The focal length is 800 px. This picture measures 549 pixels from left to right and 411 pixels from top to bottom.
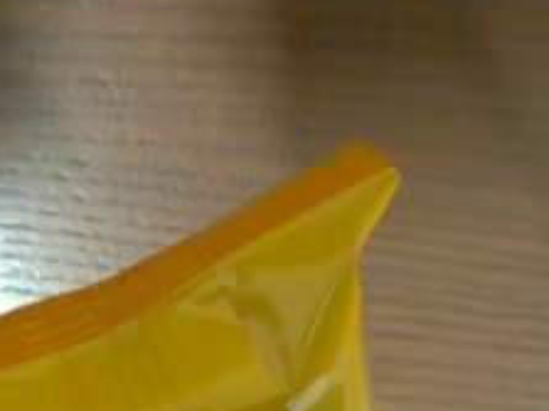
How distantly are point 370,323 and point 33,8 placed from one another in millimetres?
96

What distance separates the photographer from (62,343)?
6.6 centimetres

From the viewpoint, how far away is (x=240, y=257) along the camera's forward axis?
6.9 cm

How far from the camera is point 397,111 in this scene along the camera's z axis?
0.167 metres

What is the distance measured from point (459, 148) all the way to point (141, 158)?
0.065 m

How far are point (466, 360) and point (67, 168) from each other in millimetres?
99

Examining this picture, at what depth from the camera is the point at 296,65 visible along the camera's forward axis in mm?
161

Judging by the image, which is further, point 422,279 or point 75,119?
point 422,279

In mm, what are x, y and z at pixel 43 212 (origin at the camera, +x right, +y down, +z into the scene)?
(-48, 1, 162)

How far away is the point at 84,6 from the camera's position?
5.99 inches

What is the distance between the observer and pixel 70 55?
0.506 feet

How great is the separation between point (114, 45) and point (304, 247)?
0.097 metres

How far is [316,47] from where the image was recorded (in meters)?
0.161

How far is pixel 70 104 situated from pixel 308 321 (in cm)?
10.3

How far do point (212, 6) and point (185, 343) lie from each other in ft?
0.338

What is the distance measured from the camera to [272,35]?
0.159 m

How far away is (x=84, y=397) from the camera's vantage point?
6.3 centimetres

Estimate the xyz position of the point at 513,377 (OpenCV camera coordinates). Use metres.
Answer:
(0.054, 0.040, 0.189)

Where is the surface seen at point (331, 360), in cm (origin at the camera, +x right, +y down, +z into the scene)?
(0.5, 1.3, 6.7)

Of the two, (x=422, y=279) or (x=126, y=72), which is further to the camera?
(x=422, y=279)
